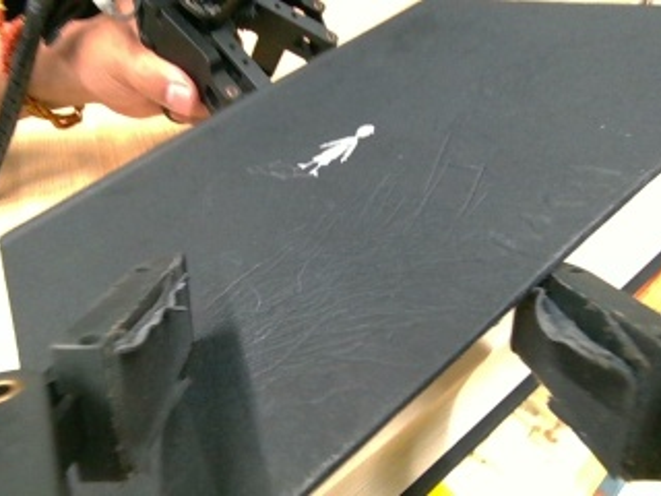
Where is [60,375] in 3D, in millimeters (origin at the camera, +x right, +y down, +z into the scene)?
(-40, 19, 64)

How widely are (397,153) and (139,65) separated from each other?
0.15 m

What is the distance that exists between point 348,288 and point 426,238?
0.02 meters

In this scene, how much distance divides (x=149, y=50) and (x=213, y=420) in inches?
7.99

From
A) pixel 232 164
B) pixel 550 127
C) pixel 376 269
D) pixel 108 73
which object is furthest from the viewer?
pixel 108 73

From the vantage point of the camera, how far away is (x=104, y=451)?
0.217 ft

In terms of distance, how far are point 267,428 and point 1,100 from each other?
11.92 inches

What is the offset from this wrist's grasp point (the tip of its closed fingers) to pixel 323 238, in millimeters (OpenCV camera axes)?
(-6, -9, 7)

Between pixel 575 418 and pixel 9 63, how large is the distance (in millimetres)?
323

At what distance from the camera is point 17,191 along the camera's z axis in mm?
319

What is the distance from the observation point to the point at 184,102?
21.6 cm

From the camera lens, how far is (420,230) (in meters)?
0.11

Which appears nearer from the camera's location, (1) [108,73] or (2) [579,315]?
(2) [579,315]

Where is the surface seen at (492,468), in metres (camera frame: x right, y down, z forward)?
(0.066, 0.089, 0.184)

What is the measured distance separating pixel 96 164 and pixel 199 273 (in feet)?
0.85

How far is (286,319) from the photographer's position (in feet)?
0.31

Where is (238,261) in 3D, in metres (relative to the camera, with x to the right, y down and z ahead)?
(-0.026, 0.004, 0.124)

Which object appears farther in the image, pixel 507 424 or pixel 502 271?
pixel 507 424

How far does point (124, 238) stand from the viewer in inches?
6.30

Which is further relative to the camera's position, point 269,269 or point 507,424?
point 507,424

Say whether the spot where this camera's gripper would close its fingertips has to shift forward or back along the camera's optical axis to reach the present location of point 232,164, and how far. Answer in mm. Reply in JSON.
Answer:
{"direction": "forward", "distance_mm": 62}

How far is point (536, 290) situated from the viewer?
88 millimetres

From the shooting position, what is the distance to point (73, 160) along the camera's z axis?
1.107 ft

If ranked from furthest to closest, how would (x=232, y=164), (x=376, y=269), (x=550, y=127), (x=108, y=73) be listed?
(x=108, y=73) → (x=232, y=164) → (x=550, y=127) → (x=376, y=269)

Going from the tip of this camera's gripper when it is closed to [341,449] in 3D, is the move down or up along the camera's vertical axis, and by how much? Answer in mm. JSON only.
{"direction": "down", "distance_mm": 27}

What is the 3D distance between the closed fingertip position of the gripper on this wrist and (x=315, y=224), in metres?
0.02

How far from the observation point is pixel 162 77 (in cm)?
21.6
